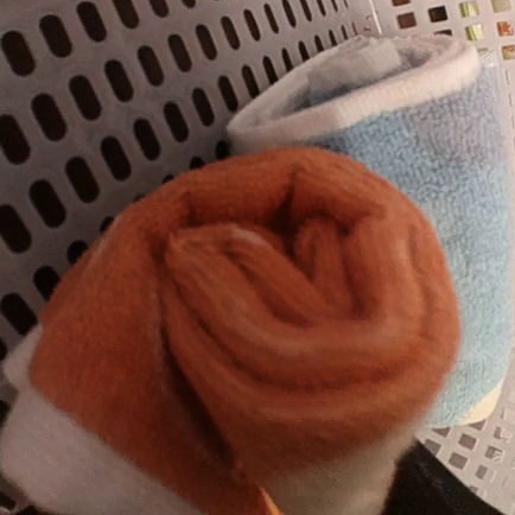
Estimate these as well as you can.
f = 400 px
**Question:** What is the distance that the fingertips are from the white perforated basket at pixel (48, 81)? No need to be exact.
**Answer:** Around 100 millimetres.

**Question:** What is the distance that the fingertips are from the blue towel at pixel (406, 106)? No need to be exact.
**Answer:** Around 90 millimetres.

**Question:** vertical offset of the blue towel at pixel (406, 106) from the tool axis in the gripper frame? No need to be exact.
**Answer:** 81 millimetres up.

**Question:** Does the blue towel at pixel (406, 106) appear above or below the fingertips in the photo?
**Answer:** Above.

